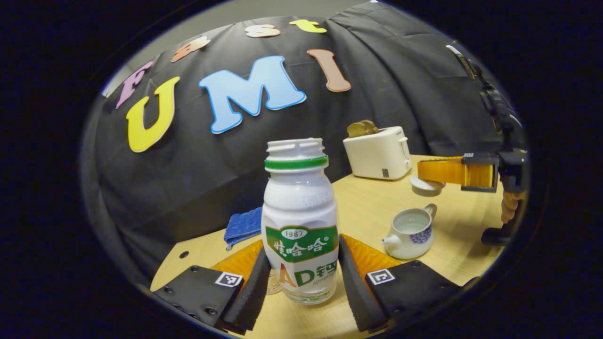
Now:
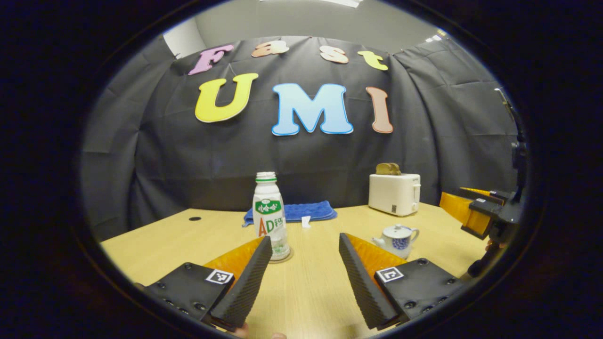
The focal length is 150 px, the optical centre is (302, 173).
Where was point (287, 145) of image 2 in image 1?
[235, 140]
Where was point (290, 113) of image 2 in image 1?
[226, 103]
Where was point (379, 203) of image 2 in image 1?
[365, 169]
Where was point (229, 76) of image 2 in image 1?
[150, 92]
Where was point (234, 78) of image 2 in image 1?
[156, 91]
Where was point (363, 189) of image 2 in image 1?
[341, 157]
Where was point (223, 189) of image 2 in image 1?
[193, 213]
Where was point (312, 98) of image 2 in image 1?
[246, 78]
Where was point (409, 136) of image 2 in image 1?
[371, 88]
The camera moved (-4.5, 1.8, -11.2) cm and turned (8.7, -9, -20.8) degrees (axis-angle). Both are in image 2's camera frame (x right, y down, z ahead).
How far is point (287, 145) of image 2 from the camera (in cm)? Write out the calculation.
Match in image 1: (235, 140)
Lens distortion: too large to triangulate
Estimated depth ≈ 63.3 cm
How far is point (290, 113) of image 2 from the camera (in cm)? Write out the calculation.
Match in image 1: (226, 103)
Lens distortion: too large to triangulate
Estimated depth ≈ 62.9 cm
